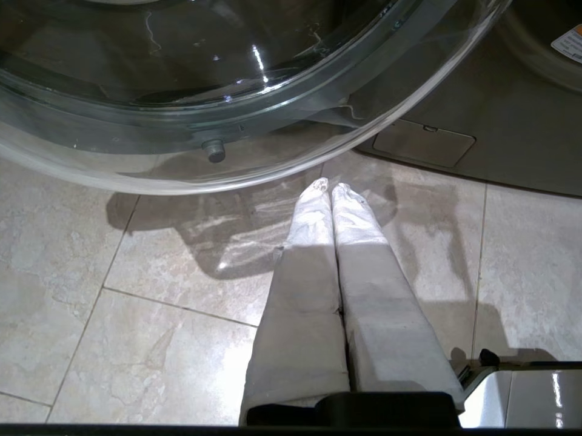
Between the point at (168, 372) and the point at (14, 194), the one closer to the camera is the point at (168, 372).
The distance between the lens and the point at (464, 317) is 70.8 centimeters.
The point at (548, 280) has a depth from the camera of 73.4 centimeters.
The point at (44, 226) sits 76.3 centimeters from the camera.
